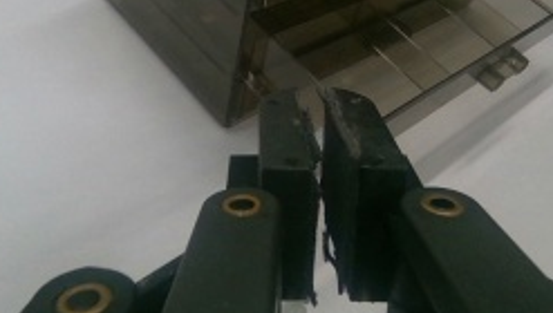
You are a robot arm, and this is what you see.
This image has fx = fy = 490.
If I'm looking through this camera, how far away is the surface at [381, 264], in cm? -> Roughly 8.5 cm.
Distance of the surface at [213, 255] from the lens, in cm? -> Roughly 6.4 cm.
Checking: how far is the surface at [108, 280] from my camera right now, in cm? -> Roughly 6.3 cm.
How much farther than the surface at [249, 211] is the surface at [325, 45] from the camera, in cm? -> Roughly 17.9 cm.
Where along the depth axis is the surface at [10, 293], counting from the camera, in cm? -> Roughly 17.9 cm.
